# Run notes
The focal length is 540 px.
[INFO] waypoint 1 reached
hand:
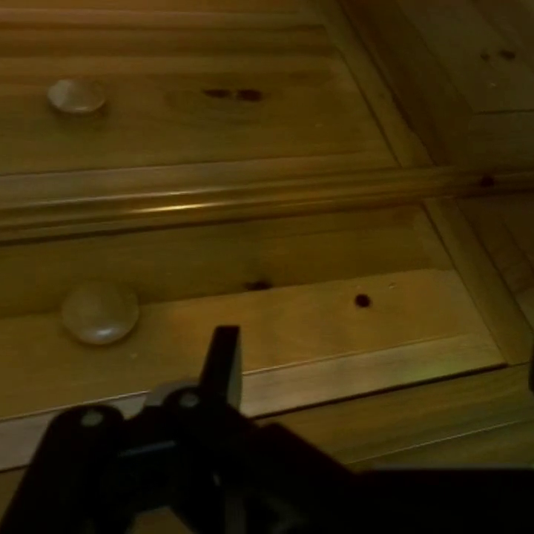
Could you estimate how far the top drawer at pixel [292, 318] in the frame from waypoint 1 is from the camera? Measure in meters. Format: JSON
{"estimate_m": 0.365}

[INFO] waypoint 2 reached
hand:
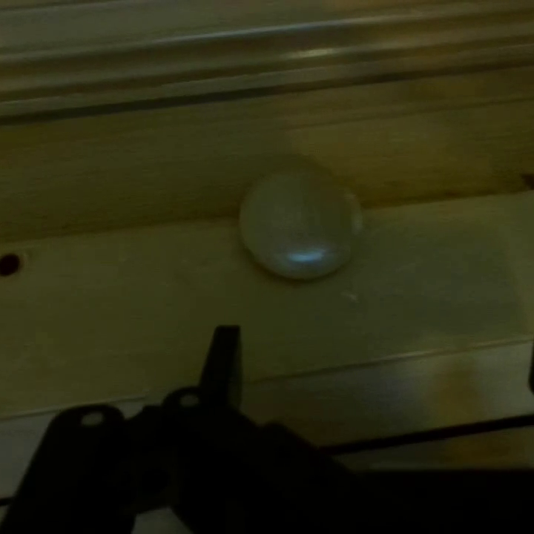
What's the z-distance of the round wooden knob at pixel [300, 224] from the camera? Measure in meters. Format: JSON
{"estimate_m": 0.191}

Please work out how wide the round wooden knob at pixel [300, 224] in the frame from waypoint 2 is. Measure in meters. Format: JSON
{"estimate_m": 0.045}

